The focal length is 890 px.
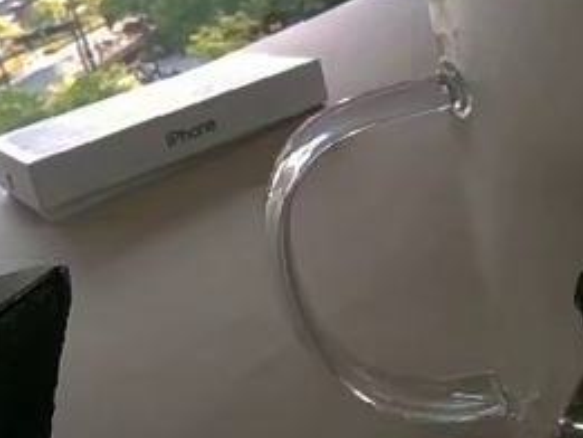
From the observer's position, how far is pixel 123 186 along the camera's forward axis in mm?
409

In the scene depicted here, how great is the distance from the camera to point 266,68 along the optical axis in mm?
470

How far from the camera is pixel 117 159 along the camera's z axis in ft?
1.318

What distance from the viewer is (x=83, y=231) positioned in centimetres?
38.0

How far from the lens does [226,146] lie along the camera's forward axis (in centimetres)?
44.1

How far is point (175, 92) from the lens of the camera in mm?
462

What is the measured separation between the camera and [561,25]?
132mm

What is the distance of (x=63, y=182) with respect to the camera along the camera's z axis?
0.388 m
